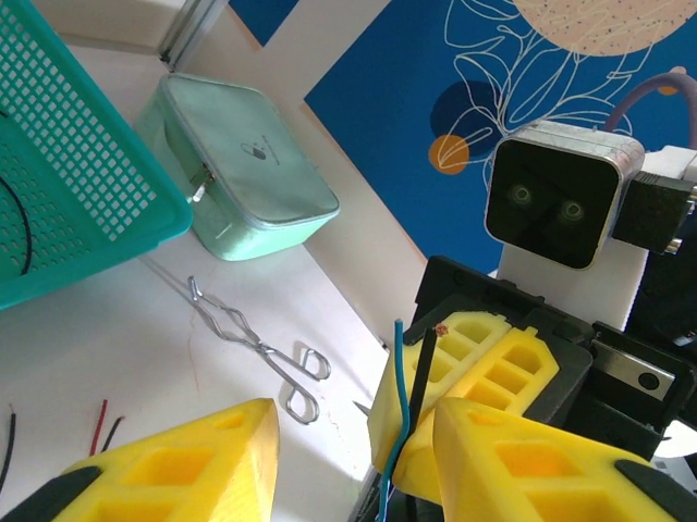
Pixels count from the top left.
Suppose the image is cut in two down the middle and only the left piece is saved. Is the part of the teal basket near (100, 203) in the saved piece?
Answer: yes
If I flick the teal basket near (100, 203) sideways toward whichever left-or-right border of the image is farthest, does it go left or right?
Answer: right
